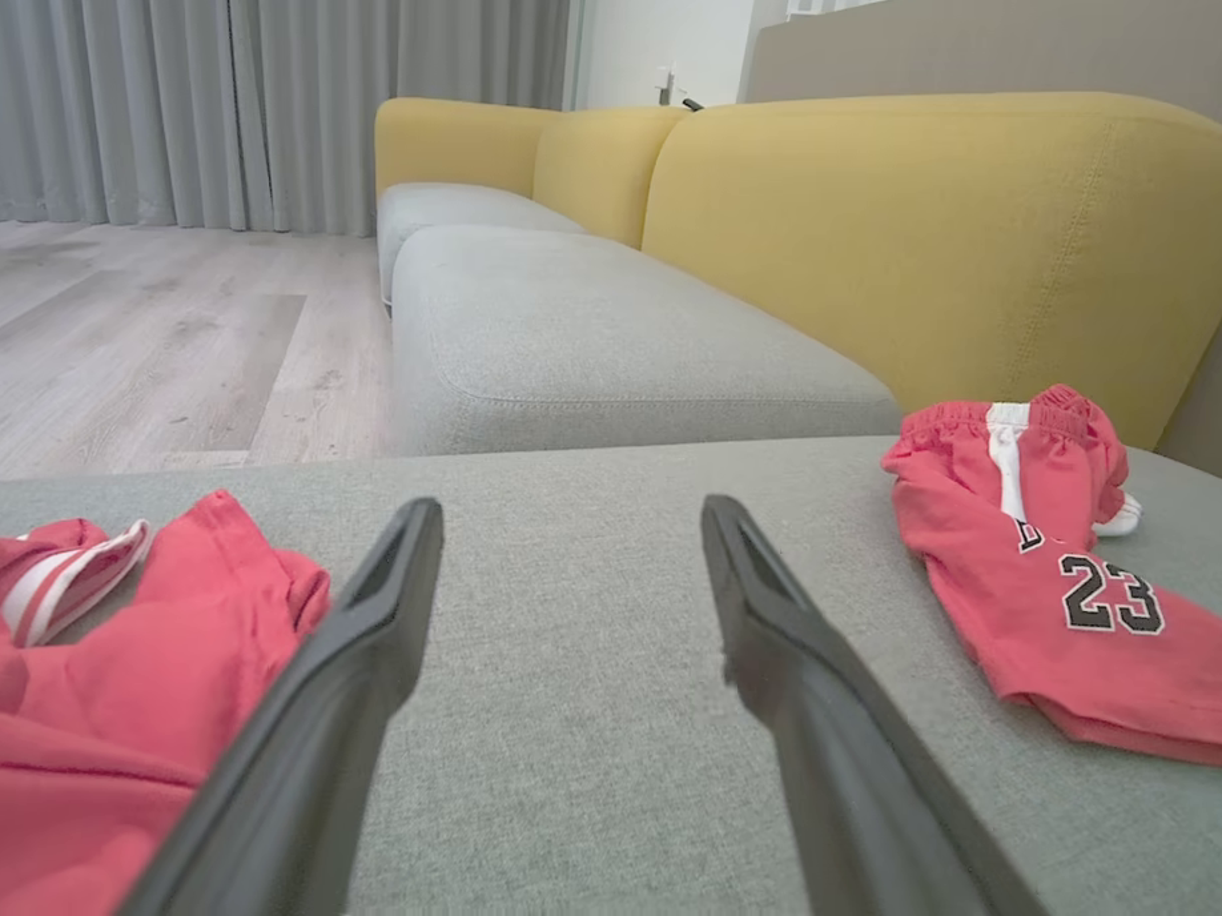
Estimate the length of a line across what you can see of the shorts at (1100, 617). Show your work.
Actual size ≈ 20.3 cm
Opposite edges: (935, 406), (1215, 765)
Size in pixels = sqrt((1215 - 935)^2 + (765 - 406)^2) = 455 px
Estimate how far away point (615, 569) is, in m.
0.296
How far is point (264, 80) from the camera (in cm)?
285.0
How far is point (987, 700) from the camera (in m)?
0.242
